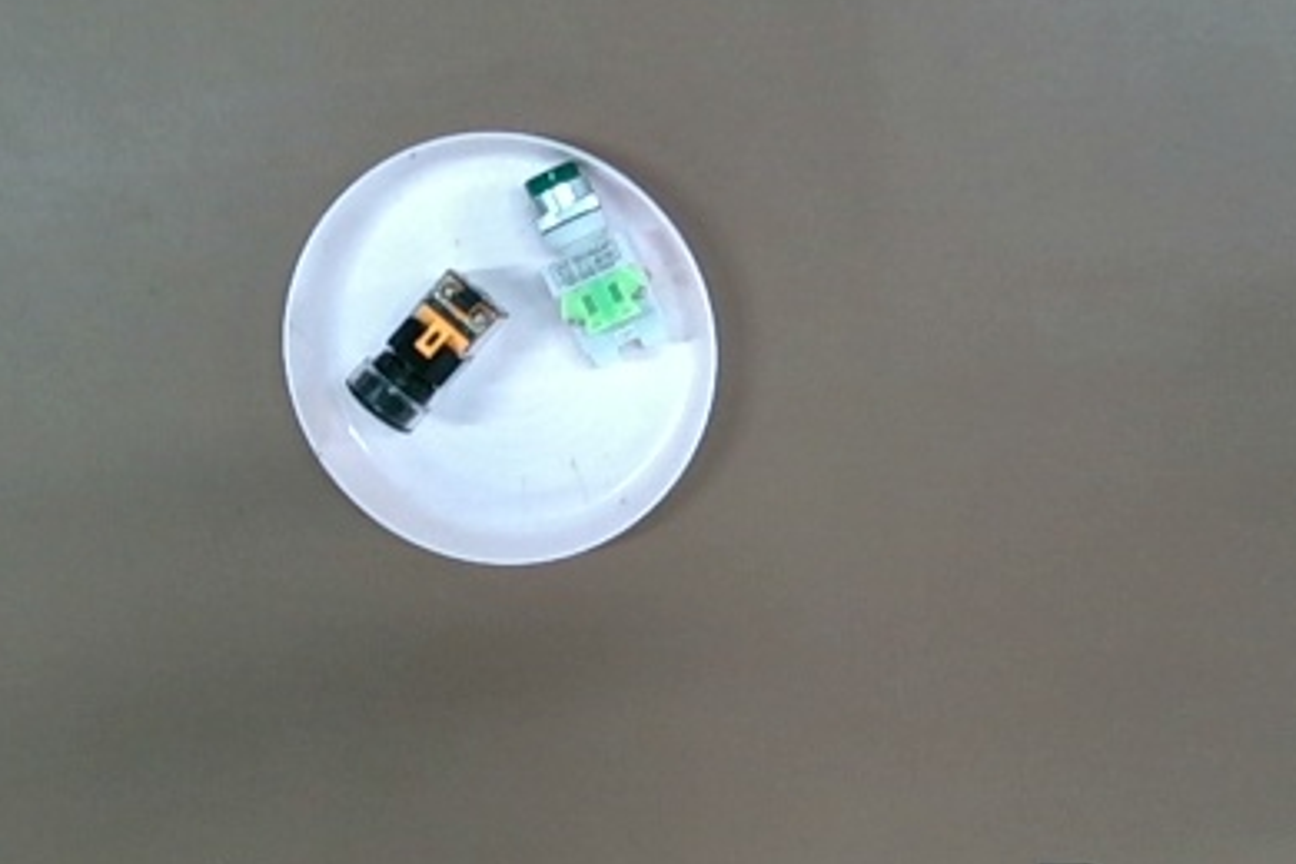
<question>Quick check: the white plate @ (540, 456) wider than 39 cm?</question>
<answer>Nope.</answer>
